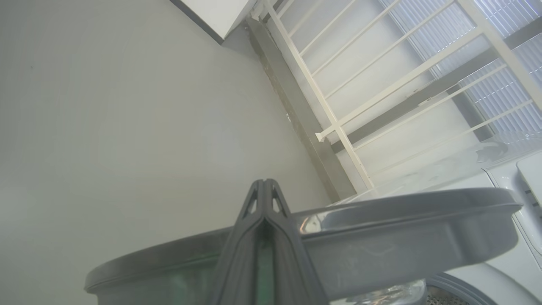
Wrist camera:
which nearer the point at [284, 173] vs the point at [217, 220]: point at [217, 220]
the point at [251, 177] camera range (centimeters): 86.1
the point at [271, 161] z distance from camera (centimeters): 99.3
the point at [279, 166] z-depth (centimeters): 101.2
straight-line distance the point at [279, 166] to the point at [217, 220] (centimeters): 42.2
